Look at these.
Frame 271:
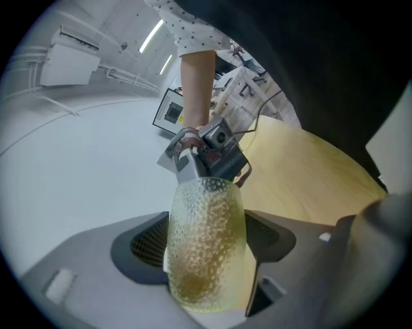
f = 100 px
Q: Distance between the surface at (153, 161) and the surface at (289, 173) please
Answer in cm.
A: ~75.8 centimetres
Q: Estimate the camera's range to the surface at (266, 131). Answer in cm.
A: Approximately 33.5 centimetres.
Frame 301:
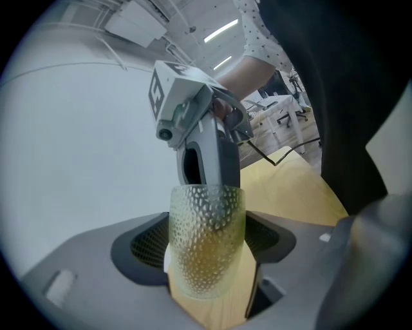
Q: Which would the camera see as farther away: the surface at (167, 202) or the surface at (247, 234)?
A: My answer is the surface at (167, 202).
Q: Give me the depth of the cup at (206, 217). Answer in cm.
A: Somewhere near 6.3 centimetres.
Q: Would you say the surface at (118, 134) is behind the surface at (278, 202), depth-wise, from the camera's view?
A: Yes
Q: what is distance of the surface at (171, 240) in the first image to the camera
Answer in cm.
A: Close to 6.6 centimetres.
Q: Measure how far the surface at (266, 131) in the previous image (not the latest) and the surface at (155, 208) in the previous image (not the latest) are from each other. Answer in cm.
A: Roughly 60.1 centimetres in a straight line.
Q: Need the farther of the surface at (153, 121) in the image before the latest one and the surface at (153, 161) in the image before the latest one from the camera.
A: The surface at (153, 121) in the image before the latest one sits farther back.
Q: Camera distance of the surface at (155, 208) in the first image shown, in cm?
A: Around 42.4 centimetres.
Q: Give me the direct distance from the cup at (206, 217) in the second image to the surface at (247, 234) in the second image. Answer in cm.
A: Around 4.6 centimetres, point to point.
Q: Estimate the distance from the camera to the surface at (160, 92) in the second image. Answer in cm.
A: It's about 9.2 centimetres away.
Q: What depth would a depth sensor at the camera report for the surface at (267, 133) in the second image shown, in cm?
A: I'd estimate 179.7 centimetres.
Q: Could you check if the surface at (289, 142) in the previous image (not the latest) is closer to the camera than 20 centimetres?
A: No
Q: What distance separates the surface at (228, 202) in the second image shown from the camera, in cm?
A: Maybe 6.7 centimetres.
